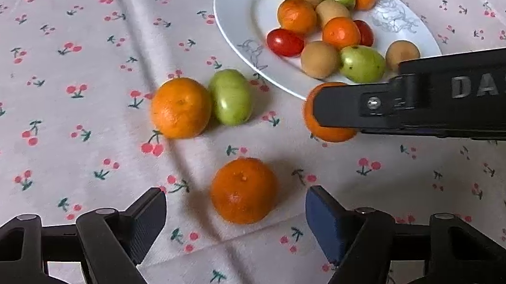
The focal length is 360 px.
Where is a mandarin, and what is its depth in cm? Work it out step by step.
Location: (244, 190)
Opposite edges: (217, 212), (272, 170)
Apparent span = √((272 − 217)² + (212 − 170)²) = 69 px
True span ≈ 3.3 cm
Distance from the camera = focal length × true span ÷ apparent span = 360 × 3.3 ÷ 69 = 17.2 cm
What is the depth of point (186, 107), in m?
0.192
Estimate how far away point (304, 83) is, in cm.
23.6
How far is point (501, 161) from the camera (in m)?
0.229
